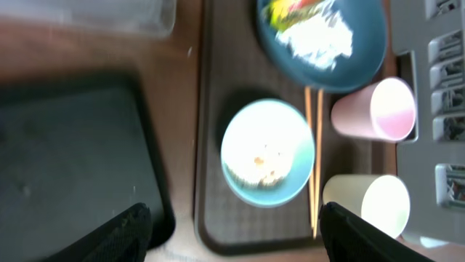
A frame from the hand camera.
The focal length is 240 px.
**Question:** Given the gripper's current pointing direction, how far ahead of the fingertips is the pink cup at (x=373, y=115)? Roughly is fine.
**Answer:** 19 cm or so.

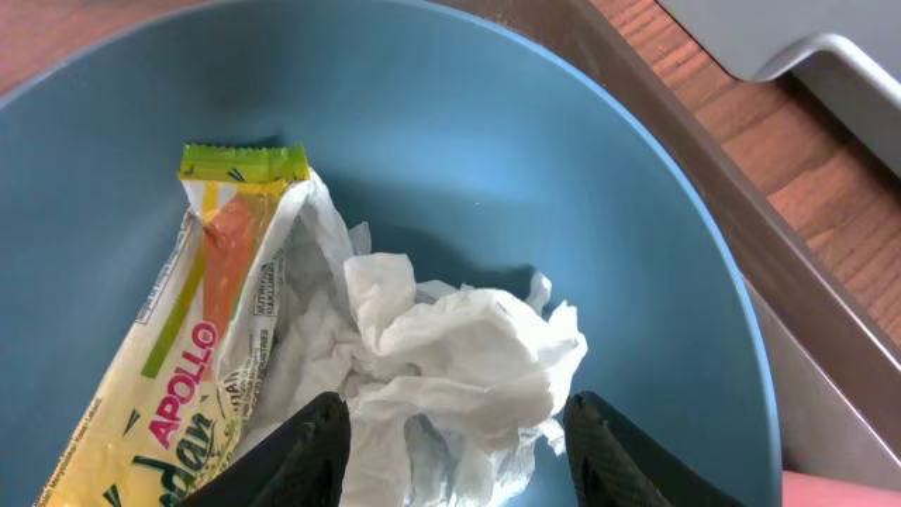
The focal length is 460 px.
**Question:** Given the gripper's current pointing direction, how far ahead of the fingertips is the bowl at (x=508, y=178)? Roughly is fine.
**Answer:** 6 cm or so.

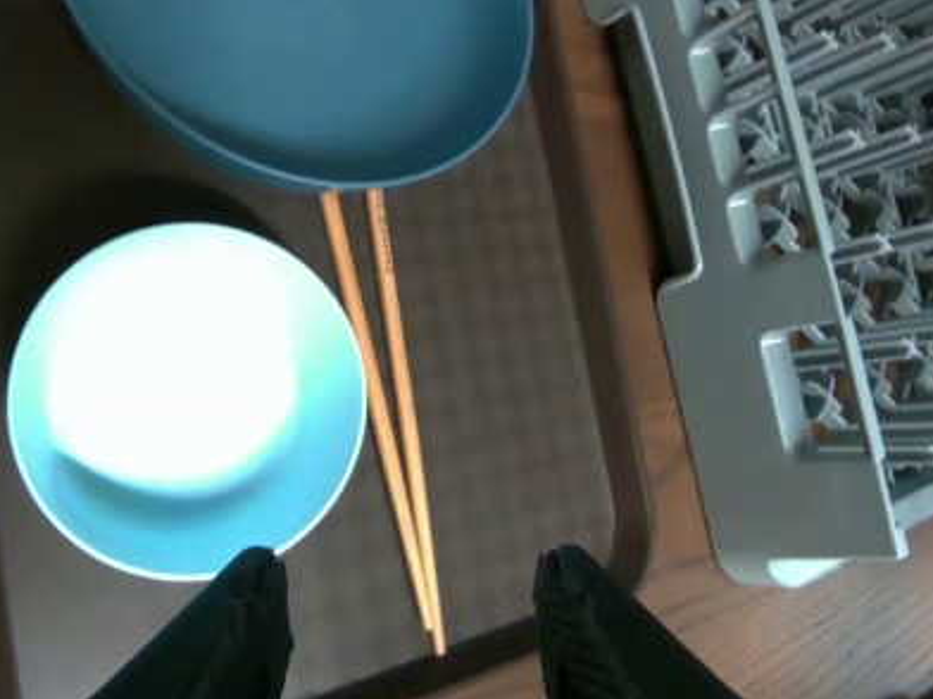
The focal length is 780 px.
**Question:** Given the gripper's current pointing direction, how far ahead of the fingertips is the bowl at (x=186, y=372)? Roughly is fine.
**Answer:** 19 cm or so.

